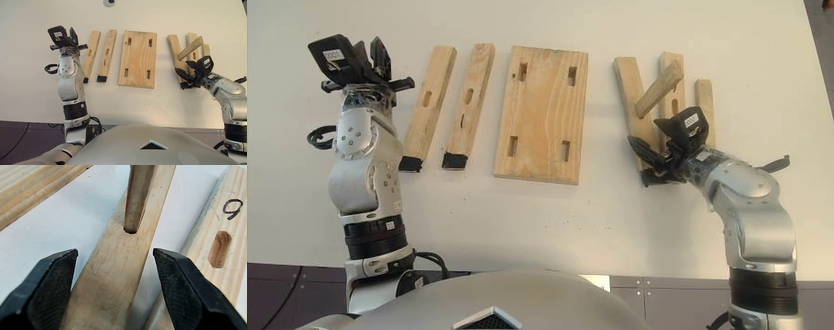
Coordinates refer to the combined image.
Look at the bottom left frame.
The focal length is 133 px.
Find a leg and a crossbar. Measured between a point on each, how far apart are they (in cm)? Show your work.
Leg: at (111, 287), depth ≈ 8.8 cm
Crossbar: at (144, 178), depth ≈ 6.5 cm
Offset in the image plane ≈ 6.2 cm
Depth offset = 8.8 − 6.5 = 2.3 cm
Distance = √(offset in the image plane² + depth offset²) = √(6.2² + 2.3²) = 6.6 cm
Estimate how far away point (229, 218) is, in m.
0.12
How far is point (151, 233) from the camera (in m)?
0.11
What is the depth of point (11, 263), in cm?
10.9
